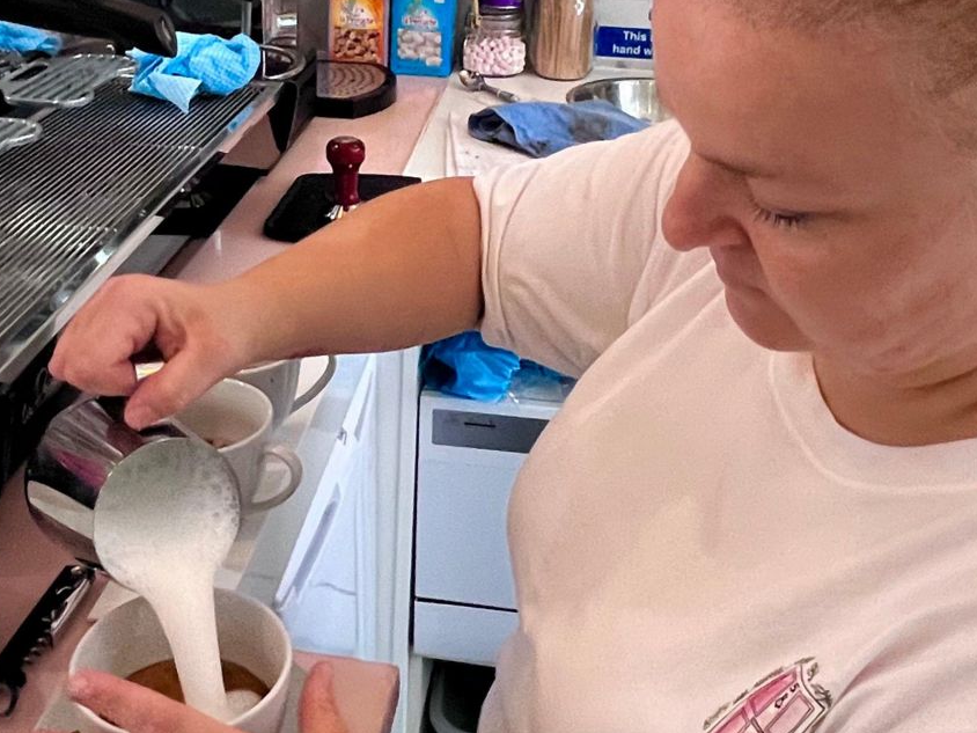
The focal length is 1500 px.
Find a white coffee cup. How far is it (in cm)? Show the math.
Position in the image: (151, 646)
Edge pixels: (67, 669), (294, 655)
Size in the image = √((294 - 67)² + (669 - 655)²) = 227 px
True size ≈ 10.5 cm
Depth = focal length · true size / size in the image = 1500 · 10.5 / 227 = 69.4 cm
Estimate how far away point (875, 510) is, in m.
0.687
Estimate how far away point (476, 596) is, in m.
1.517
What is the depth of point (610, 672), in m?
0.737
